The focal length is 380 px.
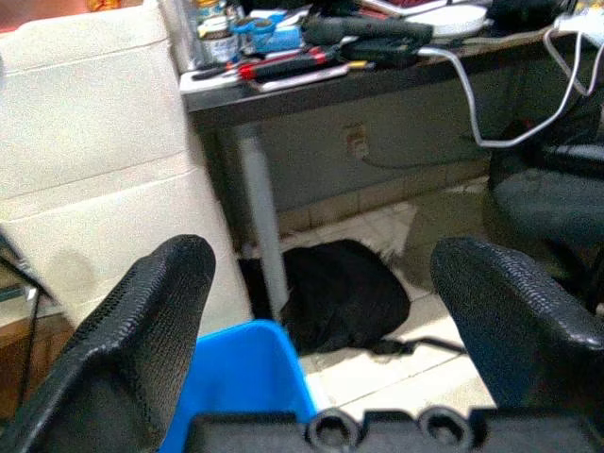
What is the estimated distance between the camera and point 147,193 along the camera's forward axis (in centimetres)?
57.1

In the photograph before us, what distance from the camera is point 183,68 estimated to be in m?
0.587

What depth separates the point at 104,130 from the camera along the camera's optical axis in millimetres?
504

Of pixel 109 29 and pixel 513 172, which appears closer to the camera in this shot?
pixel 109 29

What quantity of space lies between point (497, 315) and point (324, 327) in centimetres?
89.9

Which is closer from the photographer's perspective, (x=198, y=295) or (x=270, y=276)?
(x=198, y=295)

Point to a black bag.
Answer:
(340, 293)

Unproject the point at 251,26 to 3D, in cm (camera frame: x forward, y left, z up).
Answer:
(60.6, 7.7, 30.1)

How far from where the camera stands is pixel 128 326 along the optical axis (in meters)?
0.063

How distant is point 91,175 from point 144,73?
0.156 m

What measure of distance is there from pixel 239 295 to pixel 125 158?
34.7 centimetres

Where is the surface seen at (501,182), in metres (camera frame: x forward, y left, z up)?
(0.803, -0.403, 0.083)

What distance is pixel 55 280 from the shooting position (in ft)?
2.001

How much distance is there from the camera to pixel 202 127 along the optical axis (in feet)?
1.674

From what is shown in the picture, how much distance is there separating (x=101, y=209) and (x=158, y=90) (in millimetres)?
192

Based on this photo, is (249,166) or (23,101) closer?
(23,101)

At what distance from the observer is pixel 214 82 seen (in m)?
0.562

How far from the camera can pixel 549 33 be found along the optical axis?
655 millimetres
